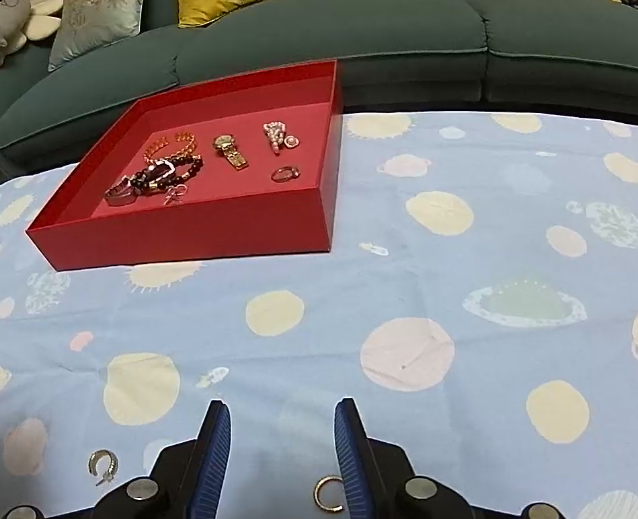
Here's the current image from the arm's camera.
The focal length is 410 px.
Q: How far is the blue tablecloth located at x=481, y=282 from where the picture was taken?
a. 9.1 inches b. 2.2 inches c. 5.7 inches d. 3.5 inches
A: a.
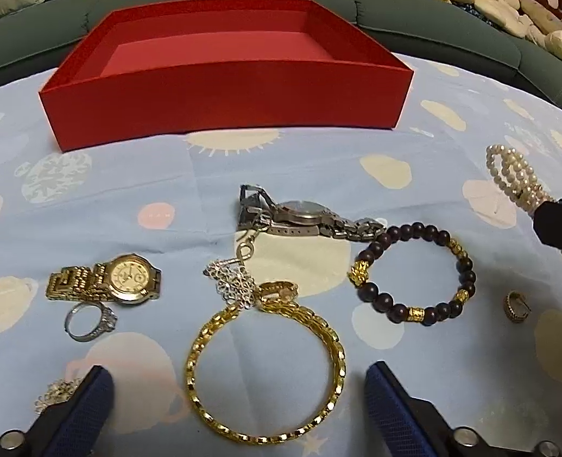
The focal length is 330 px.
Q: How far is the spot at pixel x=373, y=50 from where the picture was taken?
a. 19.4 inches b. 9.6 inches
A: b.
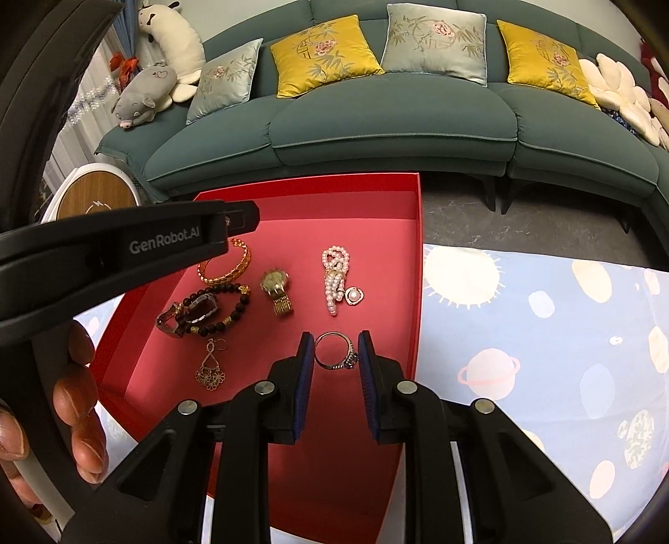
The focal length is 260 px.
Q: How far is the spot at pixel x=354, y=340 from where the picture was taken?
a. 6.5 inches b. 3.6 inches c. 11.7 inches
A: a.
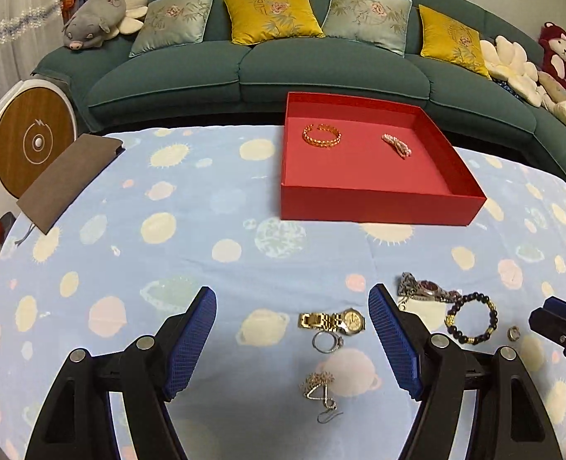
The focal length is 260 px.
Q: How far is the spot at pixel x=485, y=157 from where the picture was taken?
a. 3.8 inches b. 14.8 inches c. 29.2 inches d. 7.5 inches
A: b.
